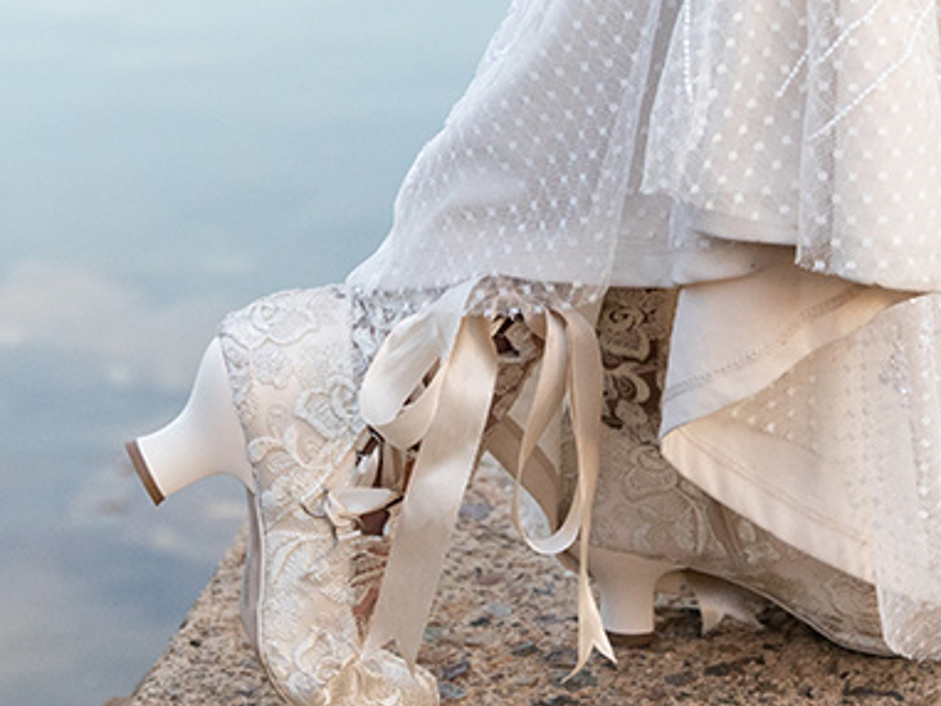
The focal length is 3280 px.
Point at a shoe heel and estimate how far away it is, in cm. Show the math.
Location: (196, 438)
Opposite edges: (151, 499), (228, 371)
Apparent size = sqrt((228 - 151)^2 + (499 - 371)^2) = 149 px
Real size: about 8.2 cm
Depth = focal length * real size / apparent size = 3280 * 8.2 / 149 = 180.5 cm
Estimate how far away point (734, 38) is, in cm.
171.0
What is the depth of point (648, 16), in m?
1.769
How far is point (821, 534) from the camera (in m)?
1.809
